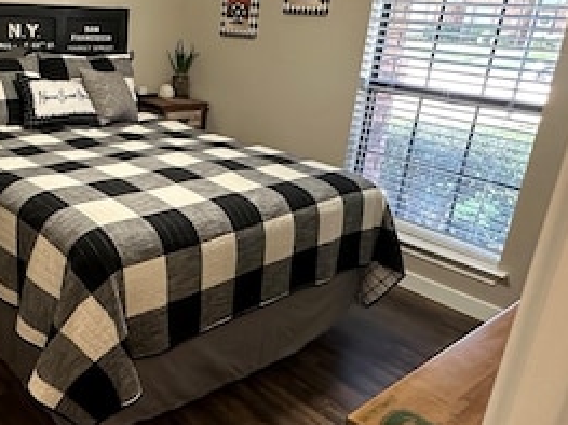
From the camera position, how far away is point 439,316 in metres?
3.16

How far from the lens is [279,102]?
146 inches

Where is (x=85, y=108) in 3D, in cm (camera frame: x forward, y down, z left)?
(287, -56, 106)

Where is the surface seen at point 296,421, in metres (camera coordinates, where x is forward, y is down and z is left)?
(2.15, 0.74, -0.01)

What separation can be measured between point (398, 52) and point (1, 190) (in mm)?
2229

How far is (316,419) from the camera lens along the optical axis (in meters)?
2.18

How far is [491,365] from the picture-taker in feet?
3.74

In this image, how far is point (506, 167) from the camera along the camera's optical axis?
10.1 ft

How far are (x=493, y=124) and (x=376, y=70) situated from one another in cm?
65

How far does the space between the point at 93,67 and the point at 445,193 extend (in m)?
1.99

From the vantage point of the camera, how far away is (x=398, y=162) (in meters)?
3.40

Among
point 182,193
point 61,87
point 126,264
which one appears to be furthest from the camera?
point 61,87

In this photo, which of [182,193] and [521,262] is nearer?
[182,193]

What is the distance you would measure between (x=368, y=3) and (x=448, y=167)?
3.13ft

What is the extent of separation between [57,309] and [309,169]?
4.10 ft

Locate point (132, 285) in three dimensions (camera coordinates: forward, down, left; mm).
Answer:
(1666, 219, 459)

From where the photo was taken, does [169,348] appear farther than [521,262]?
No

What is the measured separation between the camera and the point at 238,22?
12.4 ft

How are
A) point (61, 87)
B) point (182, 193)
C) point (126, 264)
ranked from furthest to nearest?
point (61, 87), point (182, 193), point (126, 264)

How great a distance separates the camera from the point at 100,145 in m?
2.53

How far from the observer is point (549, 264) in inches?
20.3

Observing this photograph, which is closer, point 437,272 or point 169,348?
point 169,348

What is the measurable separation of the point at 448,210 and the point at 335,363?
1.15m
